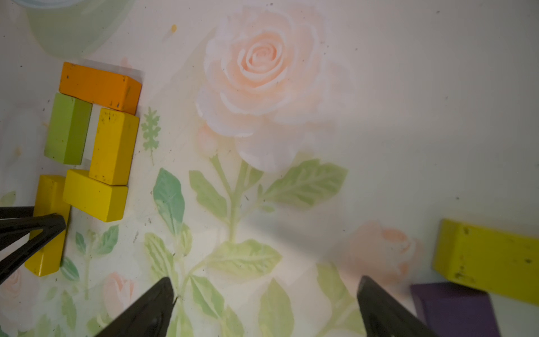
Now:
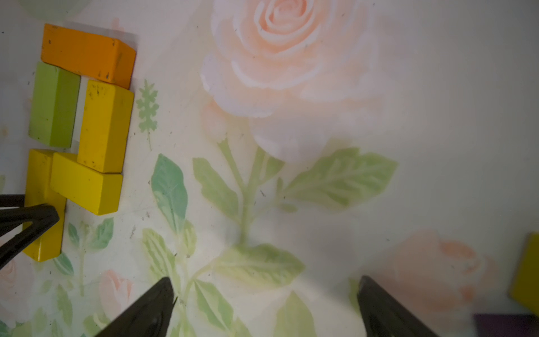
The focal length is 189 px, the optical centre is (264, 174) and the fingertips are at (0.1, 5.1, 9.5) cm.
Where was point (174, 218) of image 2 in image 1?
[173, 222]
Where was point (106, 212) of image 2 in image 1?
[113, 220]
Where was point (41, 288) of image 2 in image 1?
[46, 295]
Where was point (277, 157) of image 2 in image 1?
[257, 168]
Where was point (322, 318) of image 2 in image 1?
[297, 299]
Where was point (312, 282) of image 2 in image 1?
[288, 269]
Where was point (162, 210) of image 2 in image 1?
[163, 215]
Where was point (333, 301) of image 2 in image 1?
[305, 284]
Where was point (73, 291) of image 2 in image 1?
[78, 296]
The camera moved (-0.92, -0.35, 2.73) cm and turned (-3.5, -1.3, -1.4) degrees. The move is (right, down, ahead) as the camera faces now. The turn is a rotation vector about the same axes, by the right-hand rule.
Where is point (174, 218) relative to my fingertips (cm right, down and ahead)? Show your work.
Match in image 1: (173, 222)
Lens distortion: small
With the camera's turn undone = (173, 222) rotated by (3.5, 1.3, 1.4) degrees = (178, 207)
Shift in y = 207 - 218 = -11 px
Pixels from centre = 207 - 174 = 33 px
Depth = (focal length * move down - pixels from centre * move ahead) / shift = (189 * (-0.35) - 33 * 2.73) / (-11) = (-66.15 - 90.09) / (-11) = -156.24 / (-11) = 14.2 cm
Right of the camera ~ -6.7 cm
Down from the camera ~ 3.0 cm
Offset = (right, down, depth) - fingertips = (-6.7, 3.0, 14.2) - (0.1, 5.1, 9.5) = (-6.8, -2.1, 4.7) cm
Between the fingers? no
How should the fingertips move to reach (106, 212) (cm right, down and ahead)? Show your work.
Match in image 1: (113, 220)
Lens distortion: small
With the camera's turn undone = (113, 220) rotated by (3.5, 1.3, 1.4) degrees = (121, 204)
Shift in x = 121 - 106 = 15 px
Pixels from centre = 121 - 264 = -143 px
Depth = (focal length * move right - pixels from centre * move ahead) / shift = (189 * (-0.92) - (-143) * 2.73) / 15 = (-173.88 - (-390.39)) / 15 = 216.51 / 15 = 14.4 cm
Right of the camera ~ -12.1 cm
Down from the camera ~ 2.7 cm
Offset = (right, down, depth) - fingertips = (-12.1, 2.7, 14.4) - (0.1, 5.1, 9.5) = (-12.2, -2.4, 4.9) cm
Between the fingers? no
